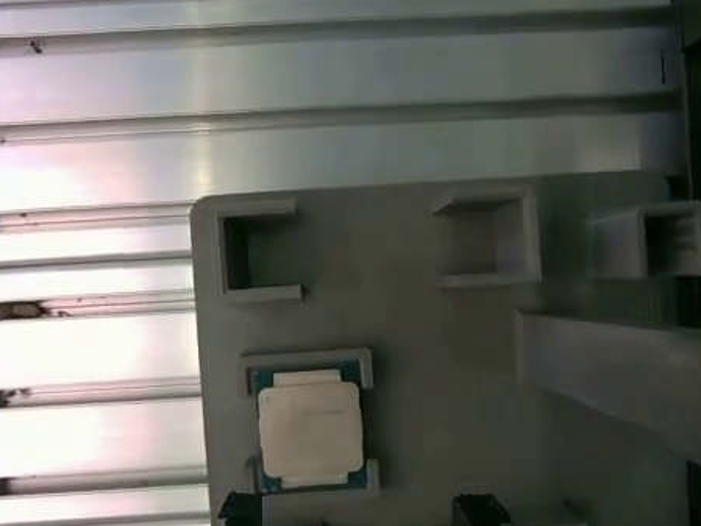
real distance the cpu near column 311, row 425 to the surface at column 300, row 133 (mm): 129
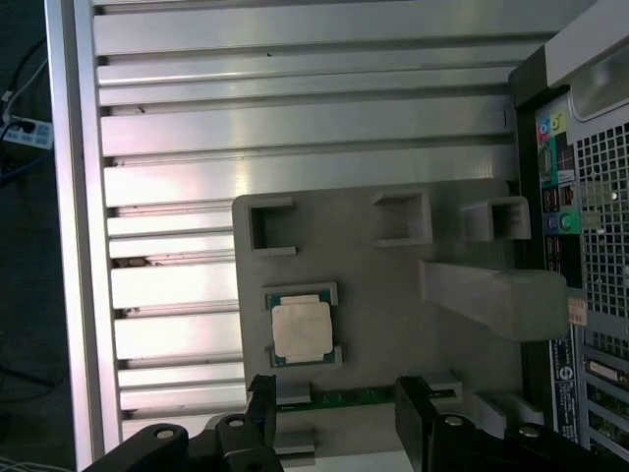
real distance the surface at column 128, row 371 to the cpu near column 302, row 330 (mm): 143
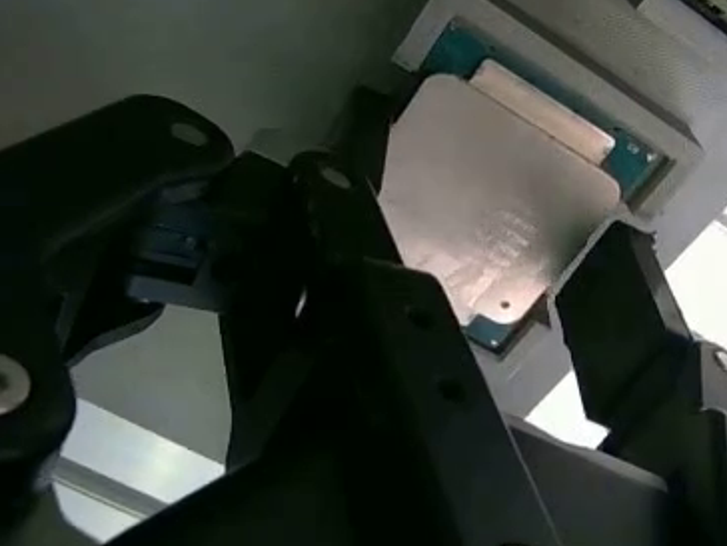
real distance the cpu near column 494, row 187 to the surface at column 324, row 87 (mm): 38
